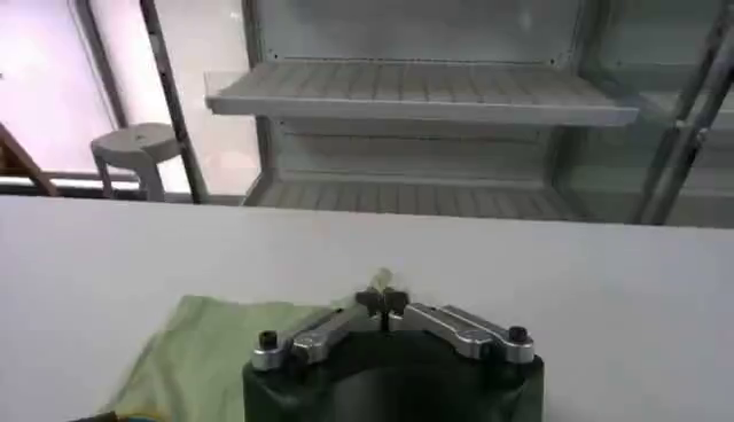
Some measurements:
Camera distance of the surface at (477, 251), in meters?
0.267m.

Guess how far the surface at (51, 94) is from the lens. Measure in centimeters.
Looks like 151.5cm.

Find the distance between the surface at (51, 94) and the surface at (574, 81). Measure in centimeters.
Approximately 189.3cm.

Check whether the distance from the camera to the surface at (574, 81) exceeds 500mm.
yep

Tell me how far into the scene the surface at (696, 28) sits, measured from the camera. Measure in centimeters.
That's 63.3cm.

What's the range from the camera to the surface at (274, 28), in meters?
It's 1.069m away.

